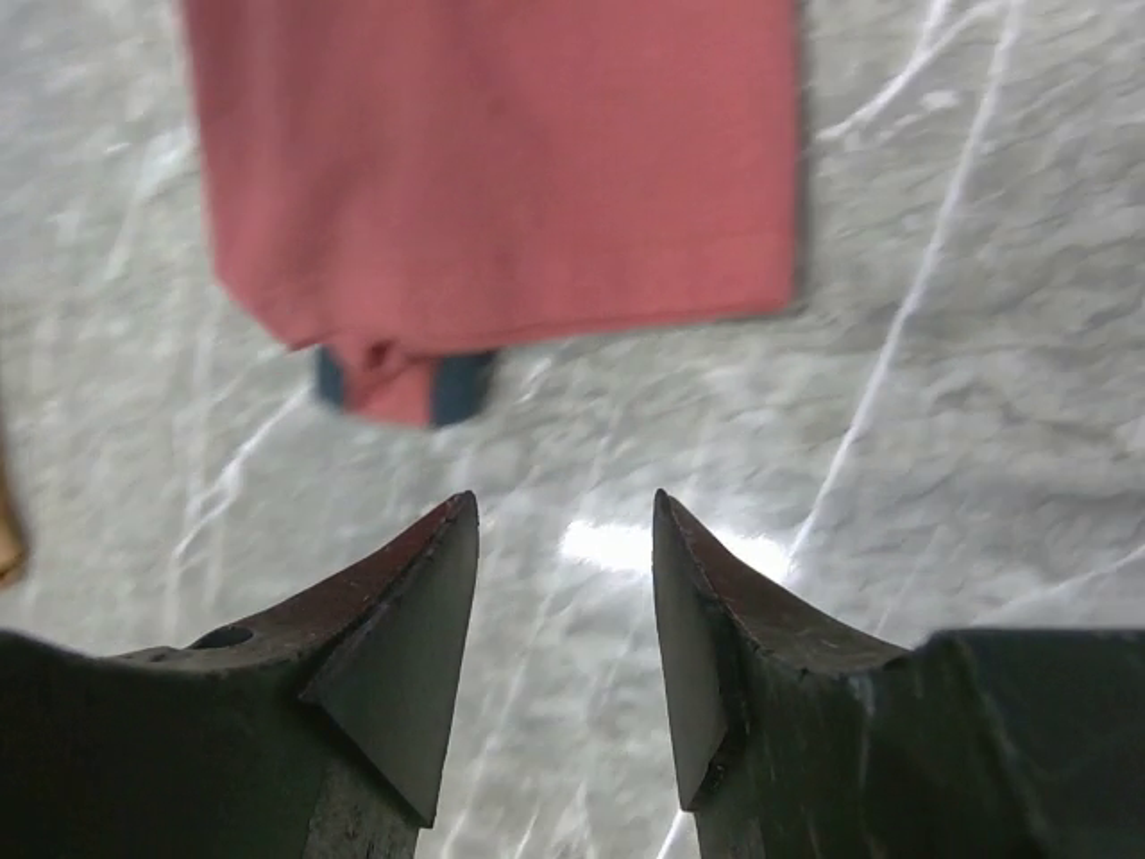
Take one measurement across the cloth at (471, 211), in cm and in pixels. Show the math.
Physical size ~ 19.6 cm
Edge pixels: (208, 211), (795, 211)
Size in pixels = 795 - 208 = 587 px
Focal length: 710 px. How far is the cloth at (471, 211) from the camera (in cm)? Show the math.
Depth = focal length * physical size / size in pixels = 710 * 19.6 / 587 = 23.7 cm
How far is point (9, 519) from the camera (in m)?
0.439
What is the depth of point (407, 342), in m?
0.245
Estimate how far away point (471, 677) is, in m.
0.295
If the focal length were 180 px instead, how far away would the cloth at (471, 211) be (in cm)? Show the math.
Depth = focal length * physical size / size in pixels = 180 * 19.6 / 587 = 6.0 cm
